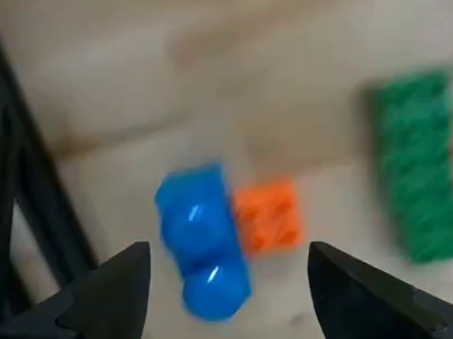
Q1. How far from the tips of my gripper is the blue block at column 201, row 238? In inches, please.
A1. Approx. 1.8 inches.

